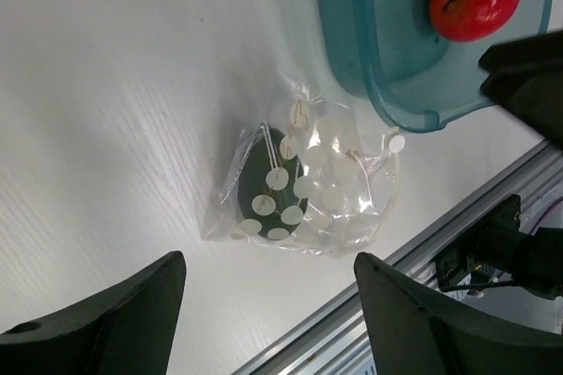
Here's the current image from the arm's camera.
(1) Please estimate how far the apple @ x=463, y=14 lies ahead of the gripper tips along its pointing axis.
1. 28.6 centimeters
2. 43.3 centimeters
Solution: 1.
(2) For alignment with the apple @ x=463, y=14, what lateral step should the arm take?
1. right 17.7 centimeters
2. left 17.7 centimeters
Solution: 1.
